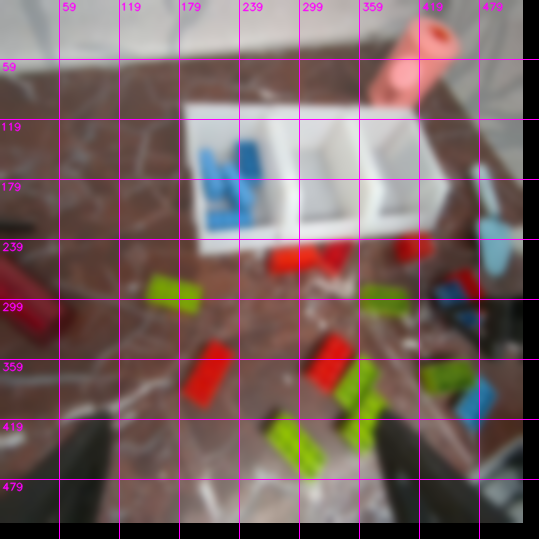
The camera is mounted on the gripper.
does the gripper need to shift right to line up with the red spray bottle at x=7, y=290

No.

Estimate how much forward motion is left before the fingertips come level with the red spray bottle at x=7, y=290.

19.5cm.

